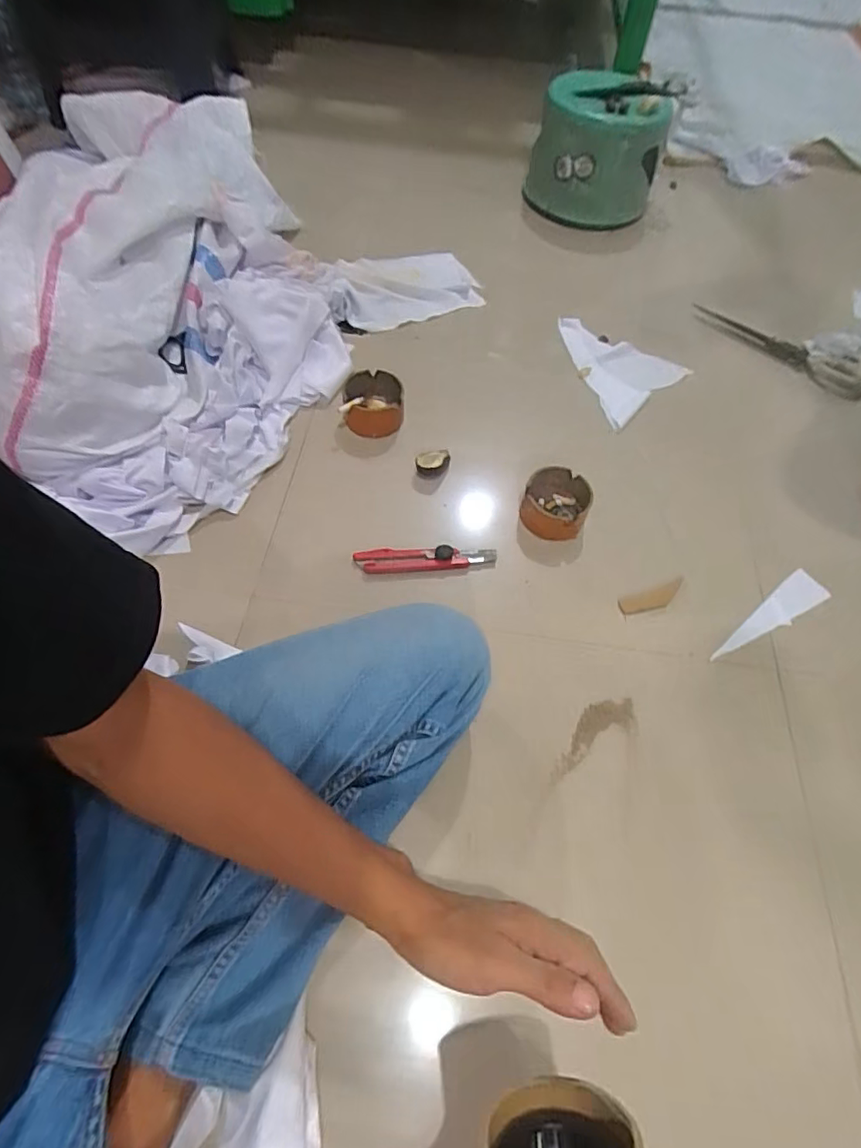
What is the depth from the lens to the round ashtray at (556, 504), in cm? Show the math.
Edge pixels: (556, 466), (556, 542)
Physical size across the line of sight ≈ 9.5 cm
Size in the image = 542 - 466 = 76 px
Focal length ≈ 570 px
Distance = focal length × physical size / size in the image = 570 × 9.5 / 76 = 71.2 cm
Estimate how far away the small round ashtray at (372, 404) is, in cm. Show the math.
Edge pixels: (377, 369), (377, 439)
Physical size across the line of sight ≈ 9.7 cm
Size in the image = 439 - 369 = 70 px
Distance = focal length × physical size / size in the image = 570 × 9.7 / 70 = 79.0 cm
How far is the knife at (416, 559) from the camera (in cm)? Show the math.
Edge pixels: (354, 563), (497, 554)
Physical size across the line of sight ≈ 17.0 cm
Size in the image = √((497 - 354)² + (563 - 554)²) = 143 px
Distance = focal length × physical size / size in the image = 570 × 17.0 / 143 = 67.8 cm
